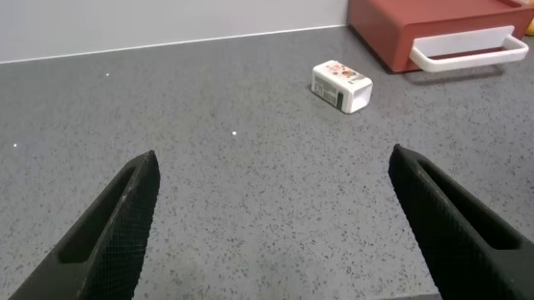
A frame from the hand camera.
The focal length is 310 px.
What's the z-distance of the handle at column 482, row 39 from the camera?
I'd say 45.9 centimetres.
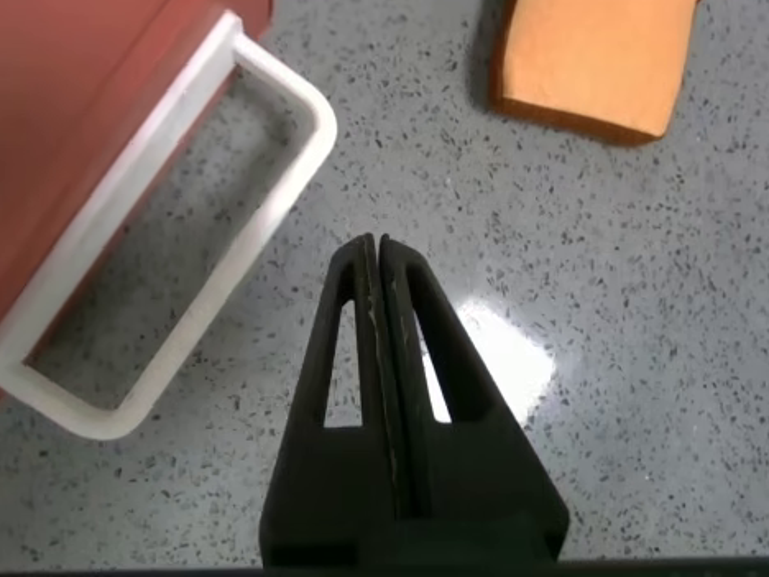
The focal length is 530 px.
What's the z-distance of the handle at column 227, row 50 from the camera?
I'd say 18.2 centimetres.
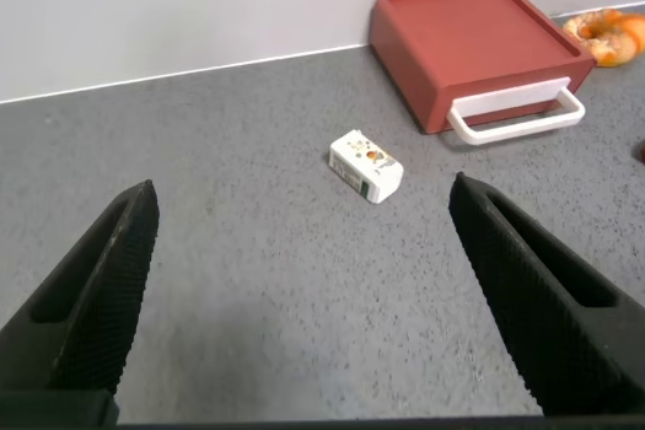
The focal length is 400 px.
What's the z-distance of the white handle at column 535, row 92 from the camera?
I'd say 47.8 centimetres.
